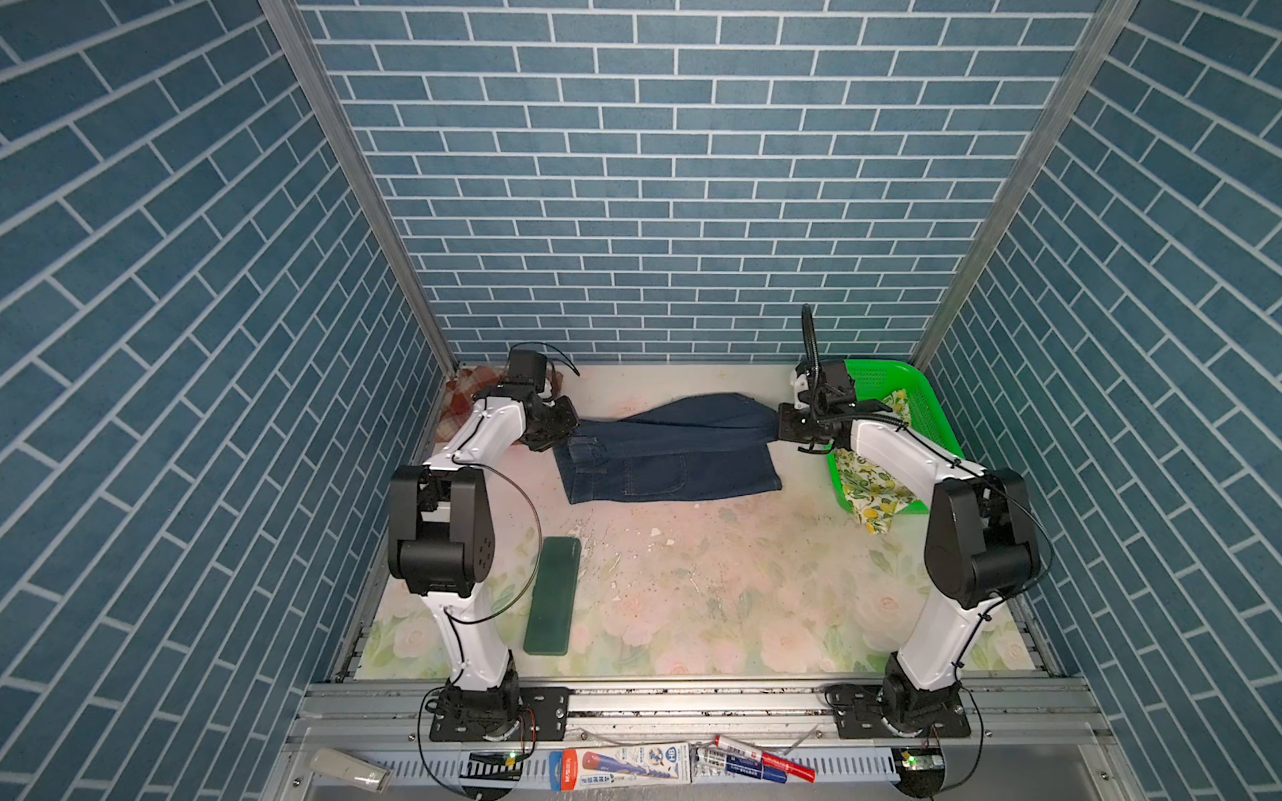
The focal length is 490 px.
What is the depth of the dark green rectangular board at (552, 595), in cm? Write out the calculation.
Edges: (528, 591), (577, 599)
Physical span ~ 8.7 cm
Apparent span = sqrt((577 - 528)**2 + (599 - 591)**2) = 50 px
Depth = focal length * physical span / apparent span = 490 * 8.7 / 50 = 85.3 cm
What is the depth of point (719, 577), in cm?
89.6
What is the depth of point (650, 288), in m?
1.106
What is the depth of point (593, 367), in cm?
126.4
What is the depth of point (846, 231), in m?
1.002
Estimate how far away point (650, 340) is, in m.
1.225
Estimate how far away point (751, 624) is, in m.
0.843
